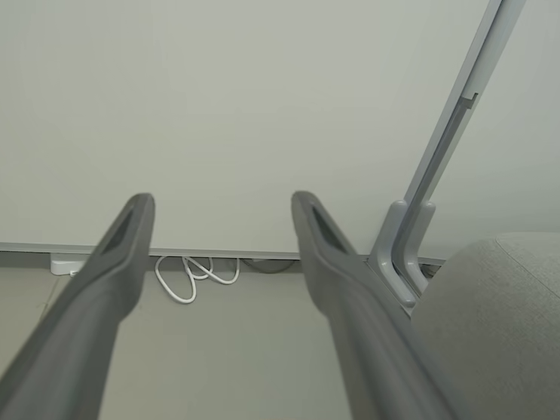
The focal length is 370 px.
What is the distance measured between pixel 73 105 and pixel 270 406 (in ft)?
1.99

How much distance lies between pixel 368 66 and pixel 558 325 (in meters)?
0.48

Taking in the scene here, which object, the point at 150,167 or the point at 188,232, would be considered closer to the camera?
the point at 150,167

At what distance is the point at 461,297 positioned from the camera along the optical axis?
0.61 meters

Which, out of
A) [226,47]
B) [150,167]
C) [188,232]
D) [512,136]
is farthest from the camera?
[512,136]

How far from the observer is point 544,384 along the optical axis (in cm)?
47.7

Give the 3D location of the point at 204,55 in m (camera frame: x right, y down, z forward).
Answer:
(-0.126, -0.261, 0.590)

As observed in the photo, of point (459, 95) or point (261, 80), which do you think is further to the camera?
point (459, 95)

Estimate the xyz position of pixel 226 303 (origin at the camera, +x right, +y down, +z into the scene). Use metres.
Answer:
(-0.116, 0.201, 0.807)

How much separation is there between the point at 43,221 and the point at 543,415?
82.0 cm

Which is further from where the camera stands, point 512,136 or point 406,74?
point 512,136

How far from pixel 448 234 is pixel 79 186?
2.893 ft

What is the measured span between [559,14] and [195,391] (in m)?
0.97

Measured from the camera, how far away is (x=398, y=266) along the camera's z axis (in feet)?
3.23

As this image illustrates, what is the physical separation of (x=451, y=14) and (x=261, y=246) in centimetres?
59.2

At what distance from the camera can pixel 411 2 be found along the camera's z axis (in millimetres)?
641

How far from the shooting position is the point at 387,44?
67.2 centimetres

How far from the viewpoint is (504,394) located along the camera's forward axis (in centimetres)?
52.3

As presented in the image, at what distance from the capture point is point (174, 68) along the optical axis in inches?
23.10

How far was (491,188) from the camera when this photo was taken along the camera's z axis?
0.94 m

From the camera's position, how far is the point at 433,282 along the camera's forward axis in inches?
27.01

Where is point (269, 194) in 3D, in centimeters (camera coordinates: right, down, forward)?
(-2.3, -3.3, 78.0)

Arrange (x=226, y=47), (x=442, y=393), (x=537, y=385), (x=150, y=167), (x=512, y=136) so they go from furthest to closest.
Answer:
(x=512, y=136) > (x=150, y=167) > (x=226, y=47) > (x=537, y=385) > (x=442, y=393)
